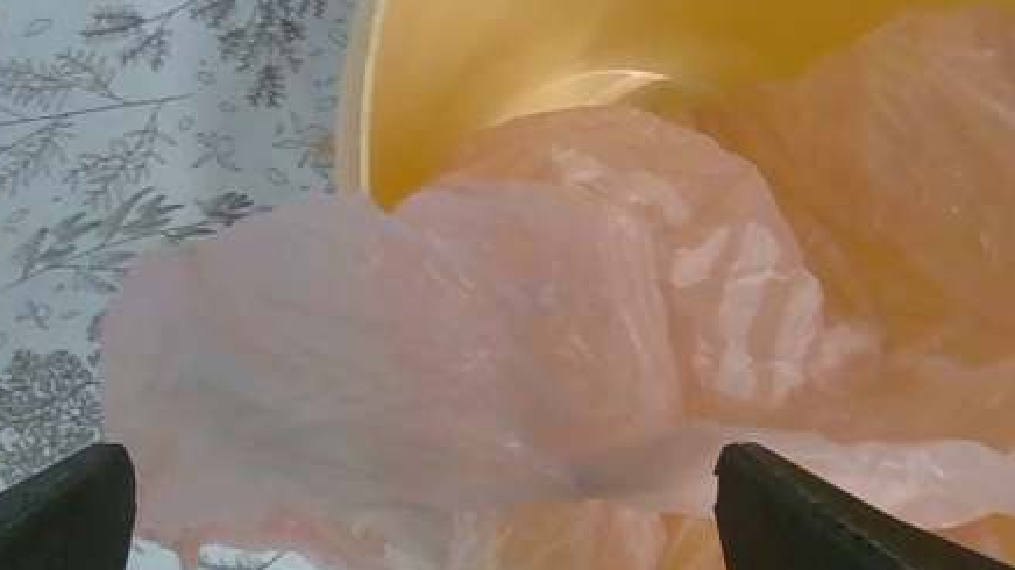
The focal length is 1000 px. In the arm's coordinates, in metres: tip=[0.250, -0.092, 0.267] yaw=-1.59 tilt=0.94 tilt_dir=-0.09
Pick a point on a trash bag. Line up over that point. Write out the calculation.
Trash bag: at (1011, 264)
Where the gripper would land: (424, 449)
Gap right in the image ≈ 0.134 m
Gap up in the image ≈ 0.038 m
Image right, in the arm's axes = (cos(yaw), sin(yaw)) = (cos(-1.59), sin(-1.59)) = (-0.019, -1.000)
Image up, in the arm's axes = (-sin(yaw), cos(yaw)) = (1.000, -0.019)
Move = gap right × image right + gap up × image up = 0.134 × (-0.019, -1.000) + 0.038 × (1.000, -0.019) = (0.035, -0.135) m
Goal = tip + move = (0.250, -0.092) + (0.035, -0.135) = (0.285, -0.227) m
Distance to move = √(0.035² + (-0.135)²) = 0.139 m
Lined up already (within 0.02 m)? 0.139 ≥ 0.02, so no
